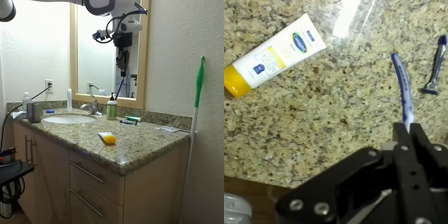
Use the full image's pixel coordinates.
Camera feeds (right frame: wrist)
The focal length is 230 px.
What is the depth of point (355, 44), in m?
0.416
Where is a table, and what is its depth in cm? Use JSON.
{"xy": [293, 139], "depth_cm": 42.0}
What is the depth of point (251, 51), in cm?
33.7
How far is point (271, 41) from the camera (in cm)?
34.6
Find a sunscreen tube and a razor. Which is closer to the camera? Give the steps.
Sunscreen tube: at (271, 58), depth ~ 34.6 cm
Razor: at (437, 66), depth ~ 48.7 cm
Compare the depths: 34.6 < 48.7
Closer to the camera: sunscreen tube
